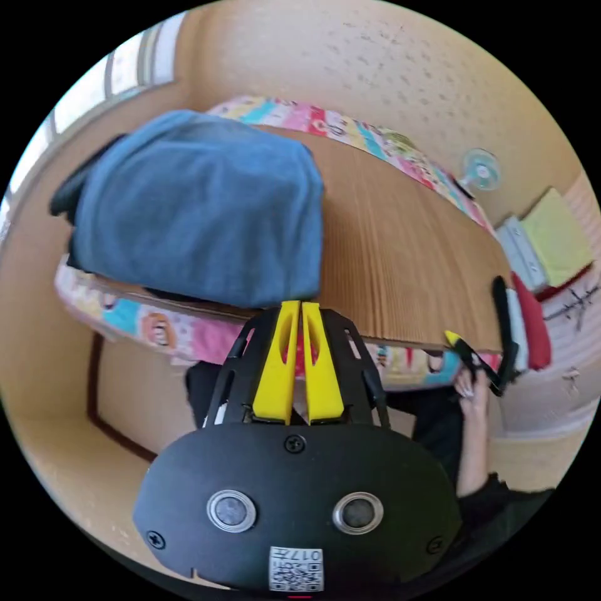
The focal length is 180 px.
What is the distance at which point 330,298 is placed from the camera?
0.396 metres

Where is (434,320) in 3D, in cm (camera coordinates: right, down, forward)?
(39.2, 4.2, 44.2)

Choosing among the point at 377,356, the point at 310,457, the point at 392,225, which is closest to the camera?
the point at 310,457

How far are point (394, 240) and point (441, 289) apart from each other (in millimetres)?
238

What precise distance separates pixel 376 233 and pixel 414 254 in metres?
0.158

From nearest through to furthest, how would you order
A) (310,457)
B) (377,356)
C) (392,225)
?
1. (310,457)
2. (377,356)
3. (392,225)

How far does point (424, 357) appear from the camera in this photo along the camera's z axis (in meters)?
0.393

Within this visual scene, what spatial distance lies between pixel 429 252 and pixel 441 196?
2.559 feet

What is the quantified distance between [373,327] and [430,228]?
606 mm

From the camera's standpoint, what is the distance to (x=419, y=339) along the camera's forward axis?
408 millimetres

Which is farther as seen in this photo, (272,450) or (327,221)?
(327,221)

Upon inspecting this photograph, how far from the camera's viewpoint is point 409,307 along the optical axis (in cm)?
43.6

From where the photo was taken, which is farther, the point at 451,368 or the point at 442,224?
the point at 442,224

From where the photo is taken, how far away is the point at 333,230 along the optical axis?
0.470 metres

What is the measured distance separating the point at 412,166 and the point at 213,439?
5.312ft

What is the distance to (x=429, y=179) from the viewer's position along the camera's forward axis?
907 mm

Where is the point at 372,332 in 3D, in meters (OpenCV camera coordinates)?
(0.160, 0.059, 0.387)

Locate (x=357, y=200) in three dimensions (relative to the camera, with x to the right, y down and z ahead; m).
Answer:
(0.192, -0.378, 0.549)

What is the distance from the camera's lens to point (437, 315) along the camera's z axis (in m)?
0.451

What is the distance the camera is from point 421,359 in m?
0.390

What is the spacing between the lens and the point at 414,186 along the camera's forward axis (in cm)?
75.5

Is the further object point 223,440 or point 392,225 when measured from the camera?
point 392,225

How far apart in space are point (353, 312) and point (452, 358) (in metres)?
0.368
